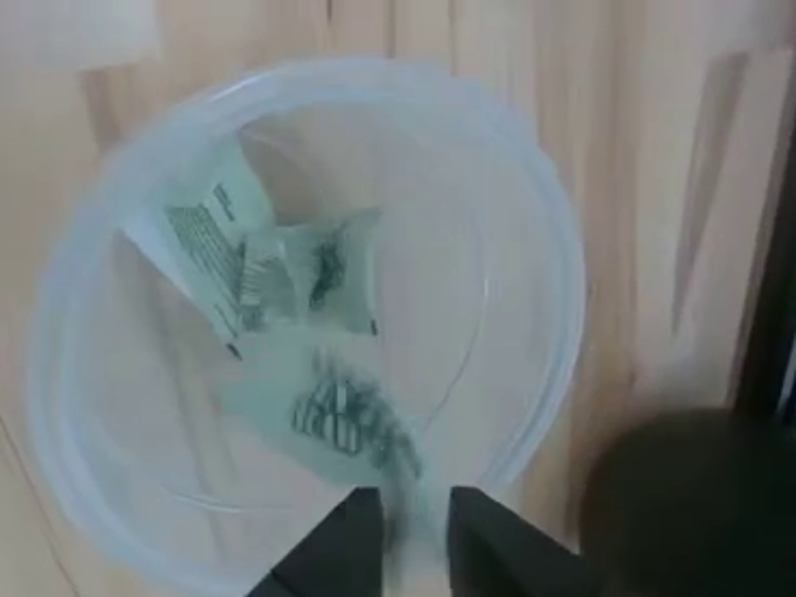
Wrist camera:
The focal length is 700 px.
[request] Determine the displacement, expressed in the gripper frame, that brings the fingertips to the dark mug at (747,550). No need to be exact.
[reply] It's 12 centimeters to the right, 8 centimeters down and 11 centimeters forward in the gripper's frame.
